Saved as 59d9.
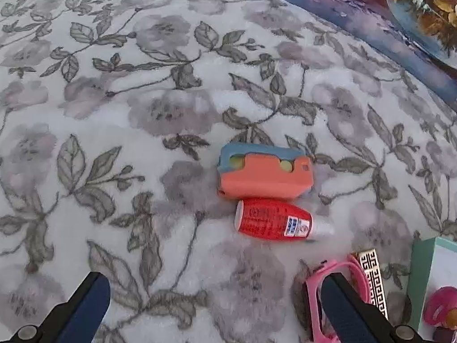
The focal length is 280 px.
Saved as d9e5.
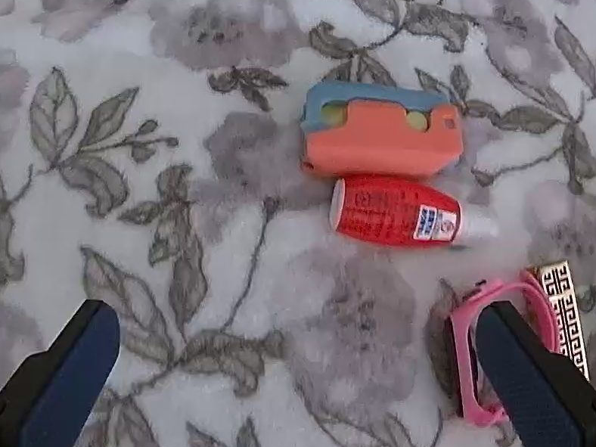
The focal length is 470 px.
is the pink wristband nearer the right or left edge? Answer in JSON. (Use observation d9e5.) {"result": "right"}
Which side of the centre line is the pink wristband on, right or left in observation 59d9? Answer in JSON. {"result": "right"}
